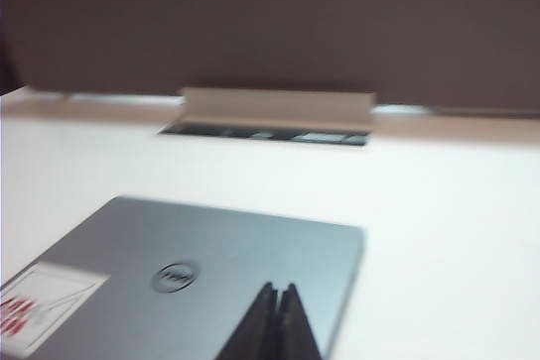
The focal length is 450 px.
### A vertical line starts at the photo's centre and slides sideways. To reach a side edge without ever crossing the laptop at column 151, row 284, which way should it slide, left or right?
Right

### Starting from the middle of the photo, should the arm slide right or left to avoid the laptop?
Right

